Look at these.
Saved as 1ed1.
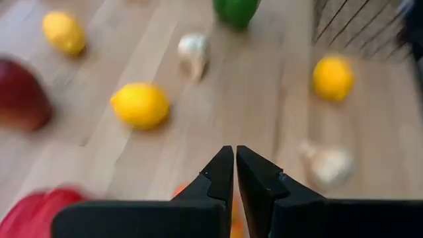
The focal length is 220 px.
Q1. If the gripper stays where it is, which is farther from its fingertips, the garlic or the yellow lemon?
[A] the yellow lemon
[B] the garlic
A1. [B]

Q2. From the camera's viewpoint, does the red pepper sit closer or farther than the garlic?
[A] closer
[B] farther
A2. [A]

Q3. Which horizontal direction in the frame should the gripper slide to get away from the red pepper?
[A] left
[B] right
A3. [B]

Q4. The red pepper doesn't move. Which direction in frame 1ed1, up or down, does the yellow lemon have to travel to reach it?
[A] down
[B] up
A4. [A]

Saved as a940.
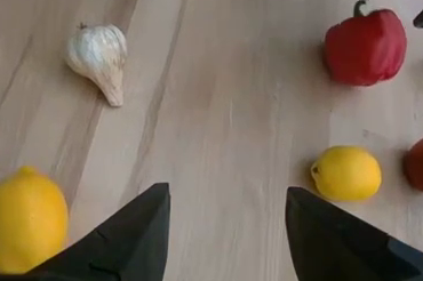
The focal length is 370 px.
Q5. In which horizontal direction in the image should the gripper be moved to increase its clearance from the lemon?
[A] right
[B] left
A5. [A]

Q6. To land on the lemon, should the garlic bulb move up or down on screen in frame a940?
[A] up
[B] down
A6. [B]

